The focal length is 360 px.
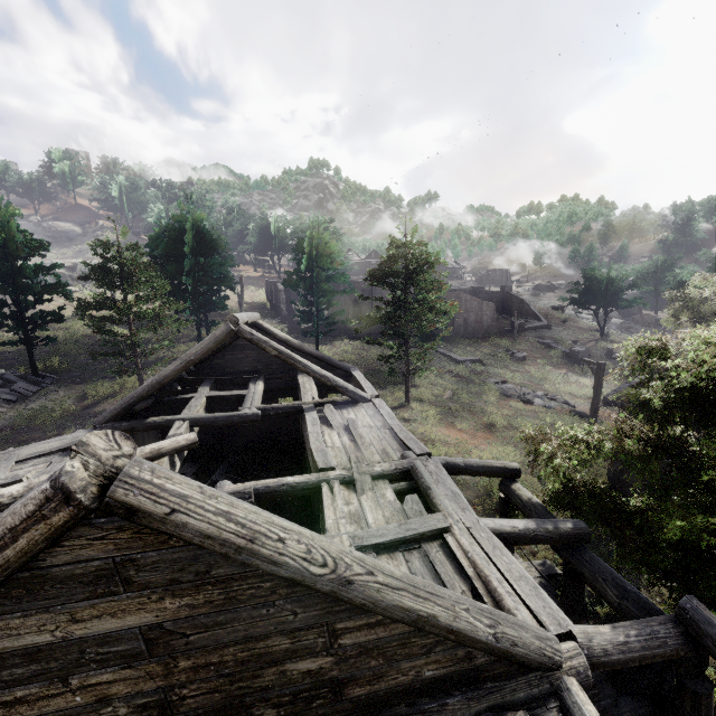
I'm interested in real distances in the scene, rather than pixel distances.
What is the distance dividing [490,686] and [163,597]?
367 centimetres

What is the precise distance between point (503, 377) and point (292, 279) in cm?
2016

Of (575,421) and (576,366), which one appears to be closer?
(575,421)

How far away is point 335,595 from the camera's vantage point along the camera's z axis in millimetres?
3236

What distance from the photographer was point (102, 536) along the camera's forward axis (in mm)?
2701

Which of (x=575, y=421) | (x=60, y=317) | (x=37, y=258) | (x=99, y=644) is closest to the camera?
(x=99, y=644)

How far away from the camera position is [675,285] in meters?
40.3

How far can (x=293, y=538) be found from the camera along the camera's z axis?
3150mm

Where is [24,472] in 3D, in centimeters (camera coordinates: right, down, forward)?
(-782, 269, 838)

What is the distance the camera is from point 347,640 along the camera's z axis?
3.45 m

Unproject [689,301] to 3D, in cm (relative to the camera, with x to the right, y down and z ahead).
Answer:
(2067, -352, 2231)

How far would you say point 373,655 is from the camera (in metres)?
3.56

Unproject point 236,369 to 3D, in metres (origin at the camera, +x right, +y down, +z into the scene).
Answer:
(-5.53, 0.54, 16.31)

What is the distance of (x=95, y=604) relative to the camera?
111 inches

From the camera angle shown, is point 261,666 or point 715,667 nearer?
point 261,666

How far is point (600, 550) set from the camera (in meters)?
12.3

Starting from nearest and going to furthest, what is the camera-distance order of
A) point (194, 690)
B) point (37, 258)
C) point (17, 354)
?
point (194, 690), point (17, 354), point (37, 258)

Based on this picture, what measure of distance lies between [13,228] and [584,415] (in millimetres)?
35675

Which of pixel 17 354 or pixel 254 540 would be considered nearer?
pixel 254 540

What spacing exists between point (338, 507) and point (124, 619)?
4544 millimetres

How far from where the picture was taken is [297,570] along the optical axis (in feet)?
10.1

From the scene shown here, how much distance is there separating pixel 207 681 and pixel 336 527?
350 cm

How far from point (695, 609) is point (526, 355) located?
3707 cm
